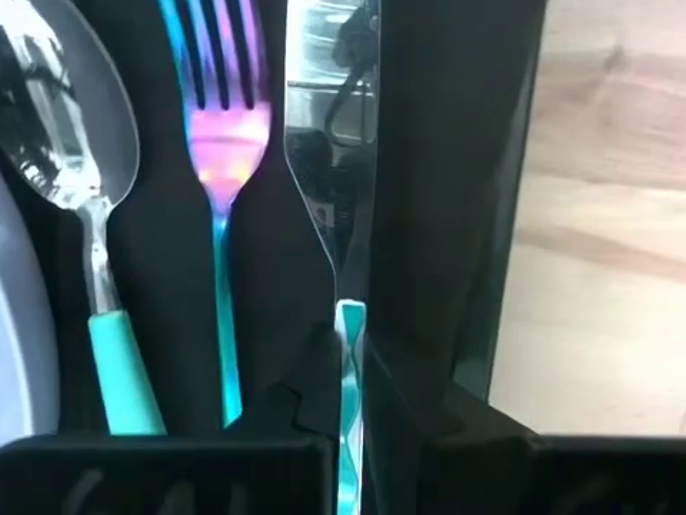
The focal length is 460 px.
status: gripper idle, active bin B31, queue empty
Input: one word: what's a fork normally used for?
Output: Eating
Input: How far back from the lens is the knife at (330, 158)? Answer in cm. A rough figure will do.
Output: About 12 centimetres
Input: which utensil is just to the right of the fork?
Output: the knife with the teal and white handle
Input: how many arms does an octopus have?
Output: eight arms
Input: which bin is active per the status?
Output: bin B31
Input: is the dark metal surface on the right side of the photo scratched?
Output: That surface isn't dark metal, it's pale wood.
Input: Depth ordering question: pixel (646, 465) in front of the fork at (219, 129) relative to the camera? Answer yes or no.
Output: Yes
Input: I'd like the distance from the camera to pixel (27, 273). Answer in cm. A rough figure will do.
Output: About 12 centimetres
